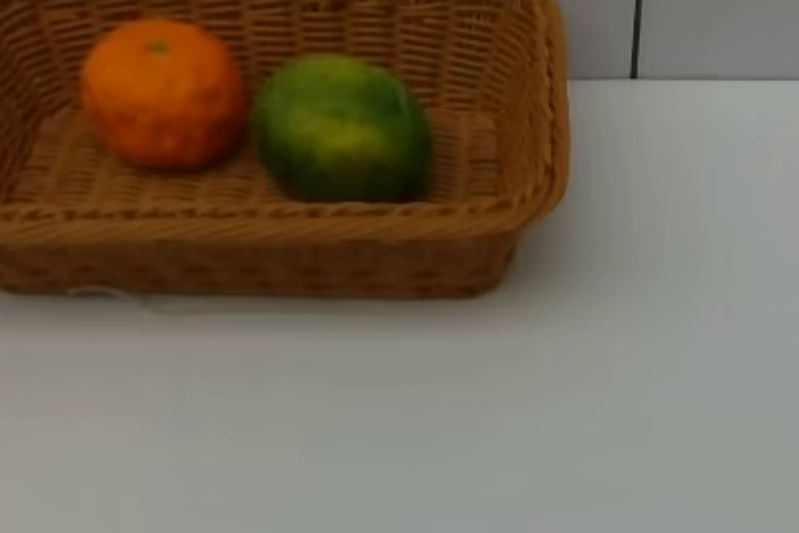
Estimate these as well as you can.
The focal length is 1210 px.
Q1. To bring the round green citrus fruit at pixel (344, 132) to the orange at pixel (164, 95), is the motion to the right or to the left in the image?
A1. left

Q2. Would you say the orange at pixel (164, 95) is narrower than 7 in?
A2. yes

